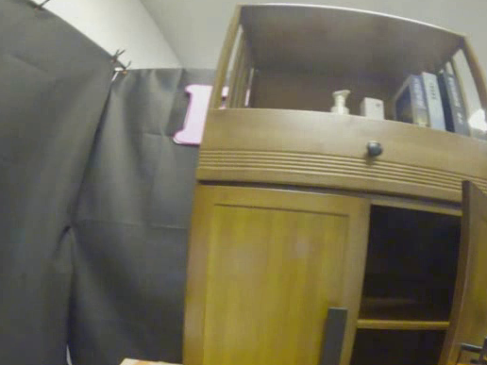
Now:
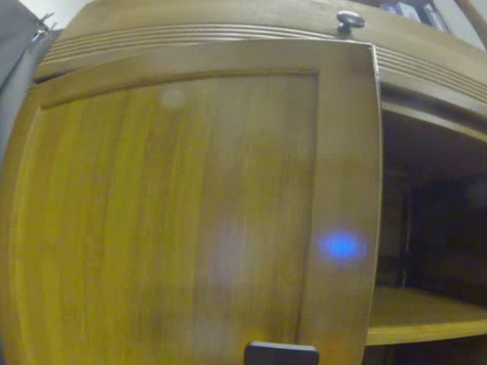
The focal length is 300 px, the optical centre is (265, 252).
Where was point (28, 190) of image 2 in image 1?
[206, 250]
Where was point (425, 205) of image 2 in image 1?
[438, 239]
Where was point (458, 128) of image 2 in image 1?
[434, 210]
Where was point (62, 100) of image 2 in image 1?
[219, 203]
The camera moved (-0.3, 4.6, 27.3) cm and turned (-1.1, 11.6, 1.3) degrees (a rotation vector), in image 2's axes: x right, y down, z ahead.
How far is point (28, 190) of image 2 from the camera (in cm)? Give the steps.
Same point in image 1: (206, 250)
Lens distortion: too large to triangulate
Depth ≈ 17.8 cm
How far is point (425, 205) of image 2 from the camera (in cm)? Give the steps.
Same point in image 1: (438, 239)
Lens distortion: too large to triangulate
Depth ≈ 55.0 cm
